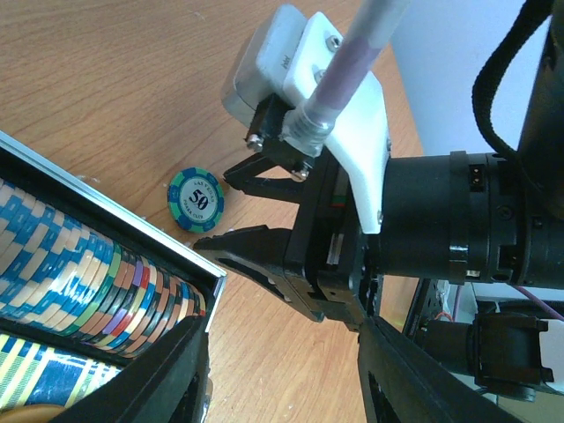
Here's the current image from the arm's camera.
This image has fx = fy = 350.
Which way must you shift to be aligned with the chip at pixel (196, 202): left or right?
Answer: Left.
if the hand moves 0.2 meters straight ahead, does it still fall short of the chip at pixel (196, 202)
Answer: No.
